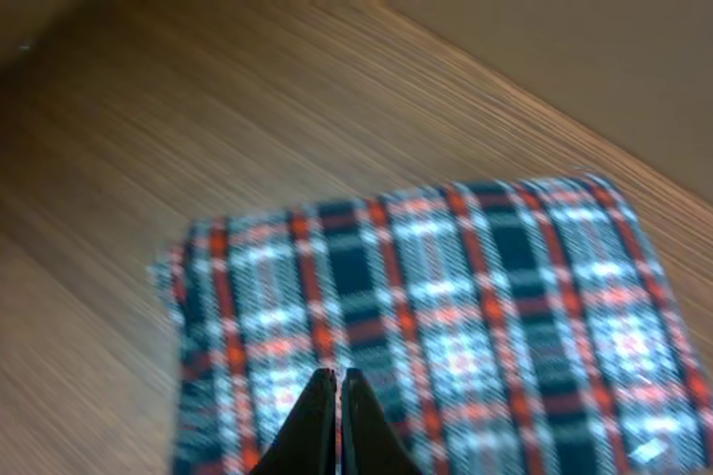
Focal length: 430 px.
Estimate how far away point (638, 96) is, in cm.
22.8
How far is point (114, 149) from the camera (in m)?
0.274
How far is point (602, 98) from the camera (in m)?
0.244
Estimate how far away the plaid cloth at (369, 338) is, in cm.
19.8
